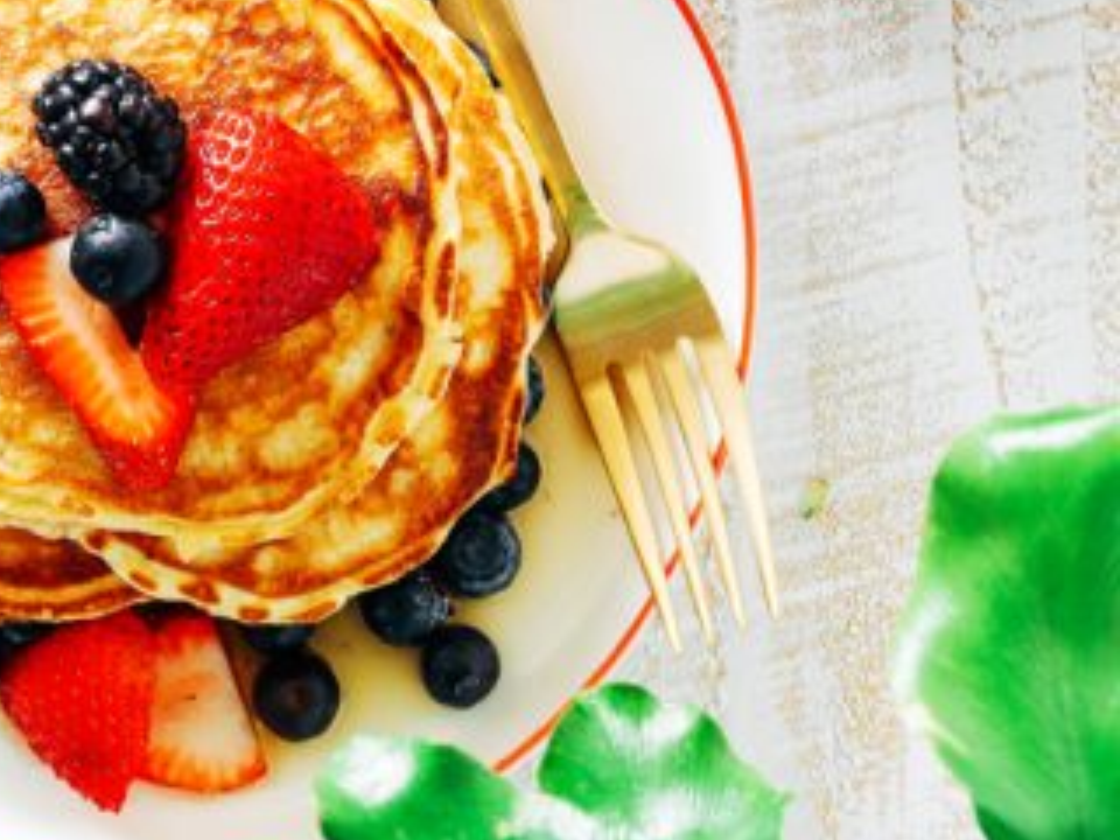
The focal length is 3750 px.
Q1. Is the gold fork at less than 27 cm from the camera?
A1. No.

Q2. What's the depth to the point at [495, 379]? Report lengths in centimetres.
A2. 63.9

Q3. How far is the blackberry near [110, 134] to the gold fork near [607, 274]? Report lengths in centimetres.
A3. 9.7

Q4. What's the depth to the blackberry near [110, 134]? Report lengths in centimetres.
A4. 59.9

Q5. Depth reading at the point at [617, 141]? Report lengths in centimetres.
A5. 65.9

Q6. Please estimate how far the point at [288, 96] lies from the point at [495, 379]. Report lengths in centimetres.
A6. 6.1

